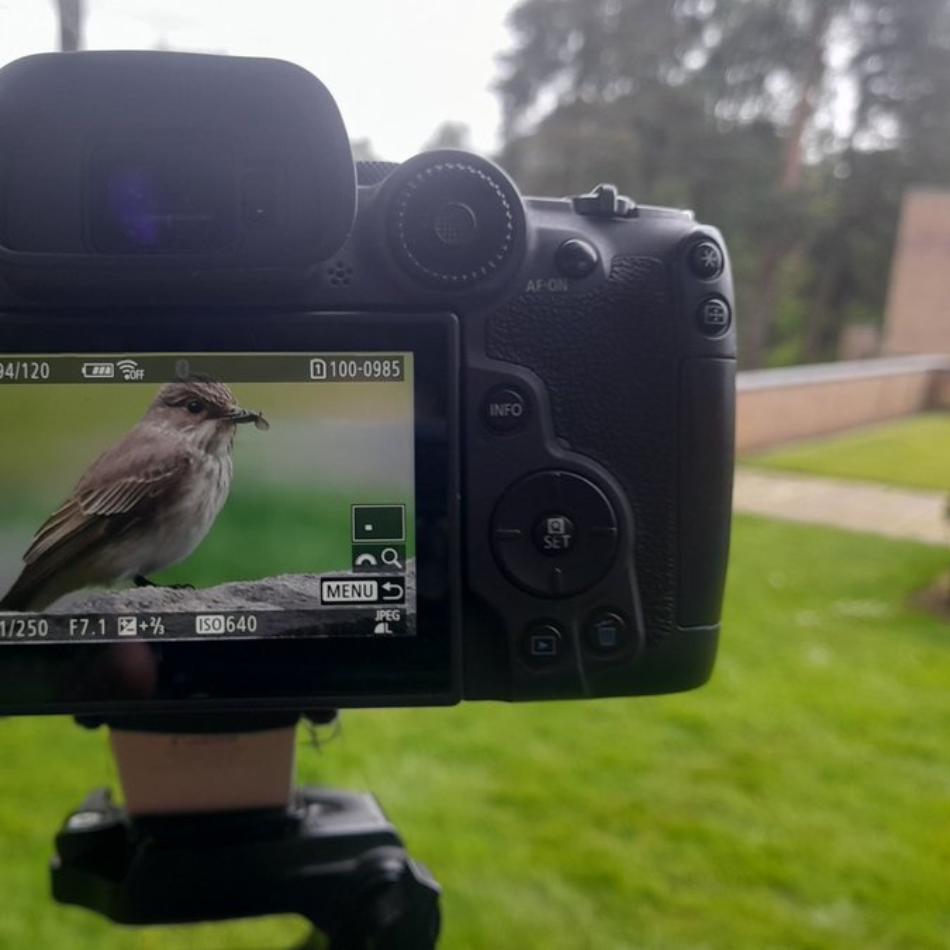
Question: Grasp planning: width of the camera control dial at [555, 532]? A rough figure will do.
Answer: ~2 centimetres

